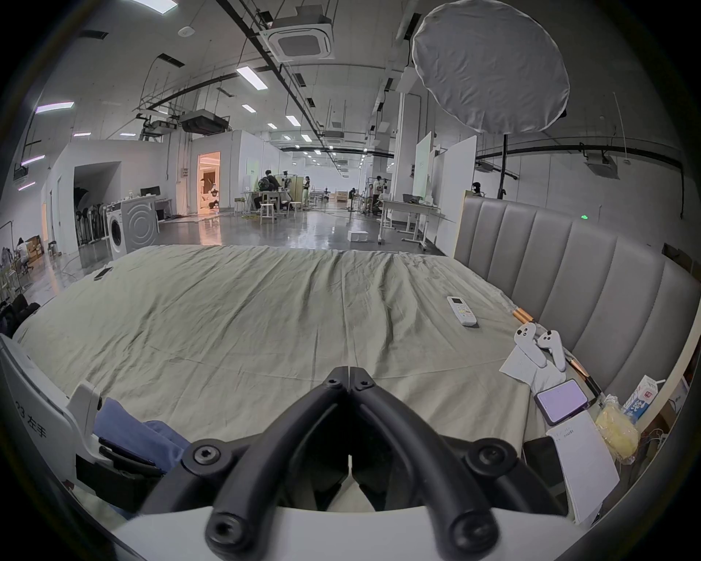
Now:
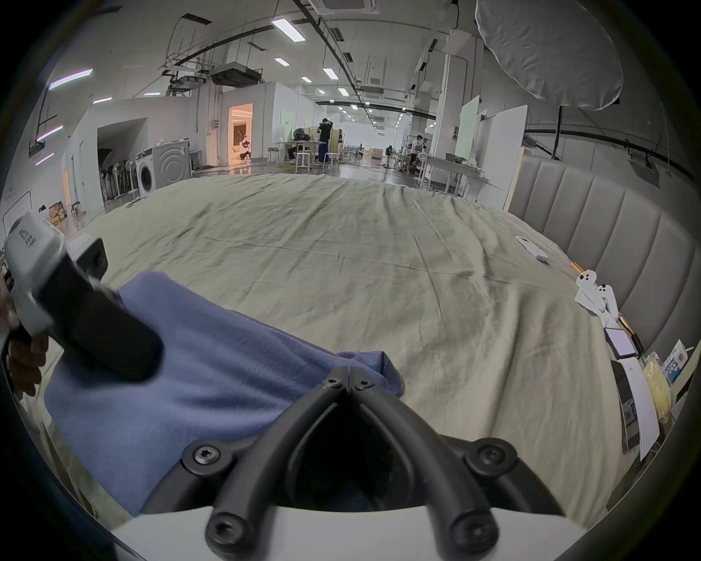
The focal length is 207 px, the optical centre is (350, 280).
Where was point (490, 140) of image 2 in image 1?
[445, 175]
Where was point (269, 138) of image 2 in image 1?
[236, 188]
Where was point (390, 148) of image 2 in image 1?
[353, 191]
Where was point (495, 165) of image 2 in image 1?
[451, 199]
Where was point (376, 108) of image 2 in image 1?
[339, 152]
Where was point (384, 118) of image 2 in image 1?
[347, 160]
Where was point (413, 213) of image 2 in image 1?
[333, 297]
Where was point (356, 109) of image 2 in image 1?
[319, 153]
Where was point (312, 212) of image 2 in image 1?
[235, 313]
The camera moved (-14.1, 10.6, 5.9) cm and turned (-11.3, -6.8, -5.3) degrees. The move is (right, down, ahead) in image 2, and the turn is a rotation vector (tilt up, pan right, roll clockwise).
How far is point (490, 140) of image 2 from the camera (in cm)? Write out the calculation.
In image 1: (445, 175)
Lens distortion: too large to triangulate
Depth by eye ≈ 232.0 cm
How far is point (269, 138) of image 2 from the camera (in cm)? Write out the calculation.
In image 1: (236, 188)
Lens distortion: too large to triangulate
Depth by eye ≈ 536.4 cm
